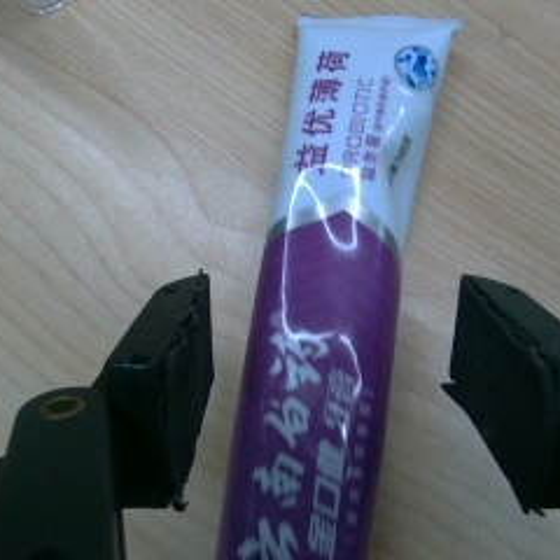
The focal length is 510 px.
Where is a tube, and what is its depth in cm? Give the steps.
Position in the image: (372, 59)
Endpoints: (260, 278), (396, 299)
Size in the image = √((396 - 260)² + (299 - 278)²) = 138 px
Physical size ≈ 3.2 cm
Depth = focal length × physical size / size in the image = 510 × 3.2 / 138 = 11.8 cm
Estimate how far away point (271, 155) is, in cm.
14.5
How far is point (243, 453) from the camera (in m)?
0.107
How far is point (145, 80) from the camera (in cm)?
15.1
